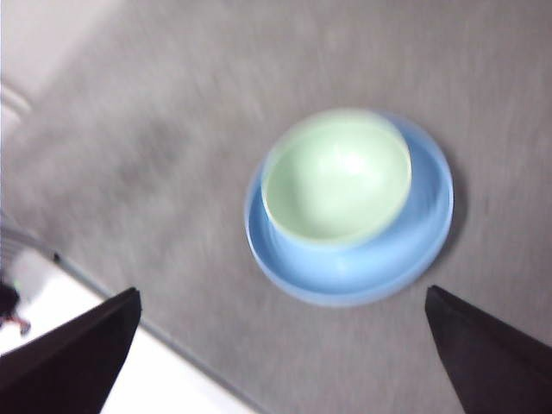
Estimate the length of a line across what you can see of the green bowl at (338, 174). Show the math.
True size: about 13.4 cm
Edges: (262, 177), (410, 177)
Apparent size = 410 - 262 = 148 px
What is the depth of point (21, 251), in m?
0.55
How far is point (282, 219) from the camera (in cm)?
35.9
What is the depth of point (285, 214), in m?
0.37
